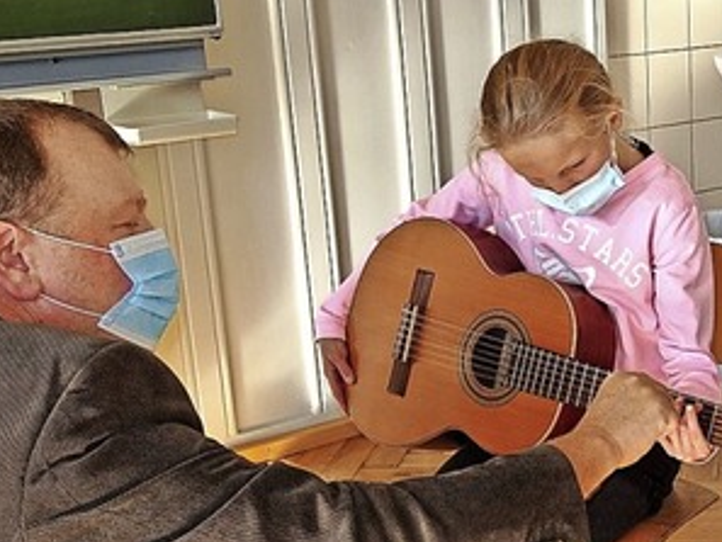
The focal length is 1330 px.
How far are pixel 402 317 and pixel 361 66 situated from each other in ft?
4.36

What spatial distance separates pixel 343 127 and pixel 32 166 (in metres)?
2.14

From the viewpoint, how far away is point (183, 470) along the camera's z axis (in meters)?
0.96

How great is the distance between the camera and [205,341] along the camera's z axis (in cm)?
323

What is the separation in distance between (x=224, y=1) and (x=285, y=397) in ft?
3.25

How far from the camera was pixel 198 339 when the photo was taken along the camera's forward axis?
322 cm

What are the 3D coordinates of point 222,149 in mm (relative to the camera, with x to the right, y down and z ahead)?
(-320, -283, 3165)

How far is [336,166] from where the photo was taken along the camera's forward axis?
3321mm

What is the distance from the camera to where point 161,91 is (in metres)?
2.92

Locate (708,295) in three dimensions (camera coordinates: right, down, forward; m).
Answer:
(0.49, 0.03, 1.86)

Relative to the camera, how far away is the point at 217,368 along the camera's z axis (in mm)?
3268

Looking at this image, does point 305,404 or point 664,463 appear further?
point 305,404

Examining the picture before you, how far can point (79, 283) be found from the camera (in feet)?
3.99

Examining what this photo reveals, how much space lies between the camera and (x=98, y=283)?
124 cm

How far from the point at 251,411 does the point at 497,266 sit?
1482mm

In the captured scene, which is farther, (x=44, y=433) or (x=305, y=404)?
(x=305, y=404)

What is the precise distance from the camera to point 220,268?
10.6 feet

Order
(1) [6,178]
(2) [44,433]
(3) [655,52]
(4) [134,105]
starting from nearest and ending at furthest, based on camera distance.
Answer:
(2) [44,433], (1) [6,178], (4) [134,105], (3) [655,52]

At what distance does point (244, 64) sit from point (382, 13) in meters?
0.38

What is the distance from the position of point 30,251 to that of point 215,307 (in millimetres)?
2044

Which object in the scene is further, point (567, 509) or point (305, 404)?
point (305, 404)

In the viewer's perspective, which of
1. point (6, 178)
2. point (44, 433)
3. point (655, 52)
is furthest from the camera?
point (655, 52)

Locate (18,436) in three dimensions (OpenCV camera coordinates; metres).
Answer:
(-0.24, 0.12, 0.96)
